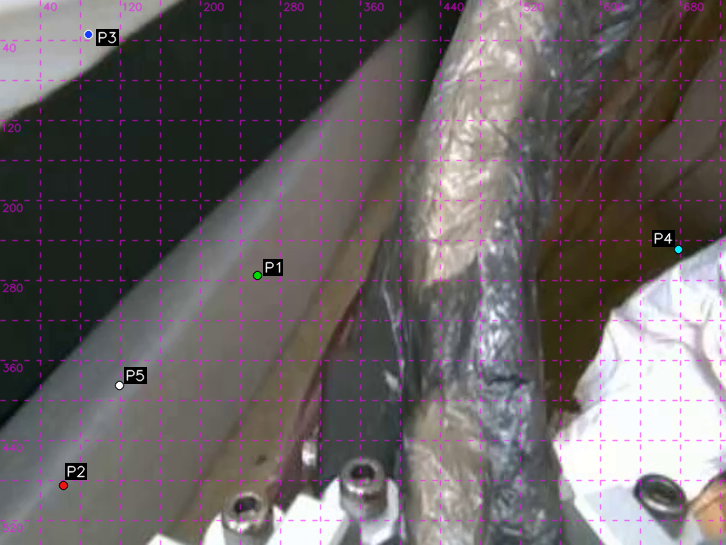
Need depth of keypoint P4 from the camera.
9.5in
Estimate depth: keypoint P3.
8.4in
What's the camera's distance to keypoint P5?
11.8in
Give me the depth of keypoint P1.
15.9in
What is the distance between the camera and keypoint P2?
10.7in
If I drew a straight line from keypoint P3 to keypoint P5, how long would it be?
5.7in
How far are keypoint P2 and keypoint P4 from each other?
11.6in
